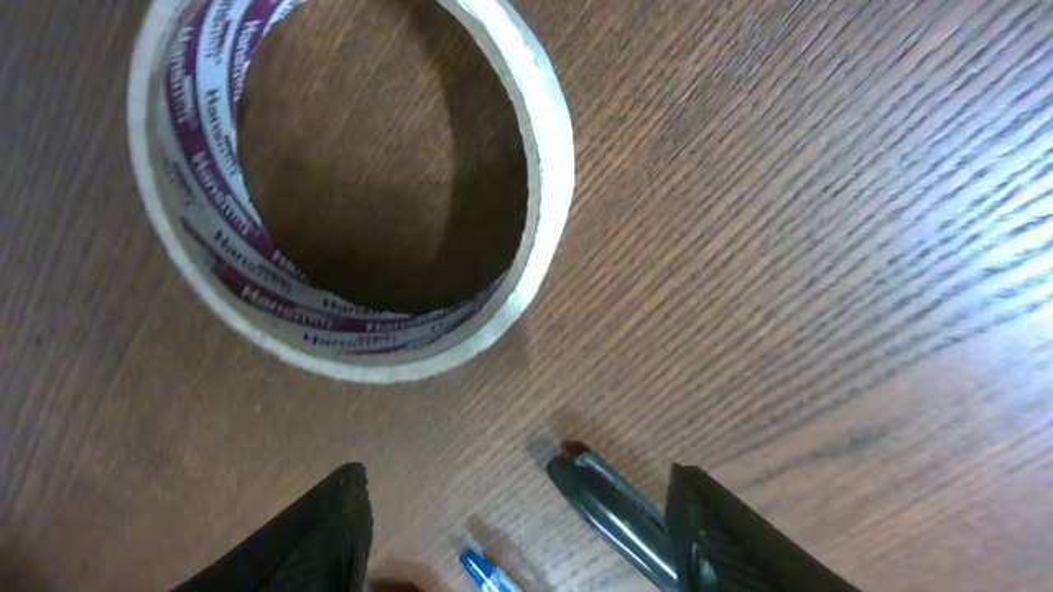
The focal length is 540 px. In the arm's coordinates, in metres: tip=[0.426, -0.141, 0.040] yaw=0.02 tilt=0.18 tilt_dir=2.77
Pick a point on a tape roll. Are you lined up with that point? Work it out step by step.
Tape roll: at (349, 342)
Where the gripper would land: (553, 362)
Error right in the image ≈ -0.046 m
Error up in the image ≈ 0.012 m
Image right, in the arm's axes = (cos(yaw), sin(yaw)) = (cos(0.02), sin(0.02)) = (1.000, 0.020)
Image up, in the arm's axes = (-sin(yaw), cos(yaw)) = (-0.020, 1.000)
Move = error right · image right + error up · image up = -0.046 · (1.000, 0.020) + 0.012 · (-0.020, 1.000) = (-0.046, 0.011) m
New position = tip + move = (0.426, -0.141) + (-0.046, 0.011) = (0.380, -0.130) m
Length of the move = √((-0.046)² + 0.011²) = 0.047 m
Lined up (within 0.02 m)? 0.047 ≥ 0.02, so no
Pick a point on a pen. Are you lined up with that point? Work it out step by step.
Pen: at (484, 566)
Where the gripper would land: (553, 362)
Error right in the image ≈ -0.019 m
Error up in the image ≈ -0.070 m
Image right, in the arm's axes = (cos(yaw), sin(yaw)) = (cos(0.02), sin(0.02)) = (1.000, 0.020)
Image up, in the arm's axes = (-sin(yaw), cos(yaw)) = (-0.020, 1.000)
Move = error right · image right + error up · image up = -0.019 · (1.000, 0.020) + (-0.070) · (-0.020, 1.000) = (-0.018, -0.070) m
New position = tip + move = (0.426, -0.141) + (-0.018, -0.070) = (0.408, -0.211) m
Length of the move = √((-0.018)² + (-0.070)²) = 0.072 m
Lined up (within 0.02 m)? 0.072 ≥ 0.02, so no
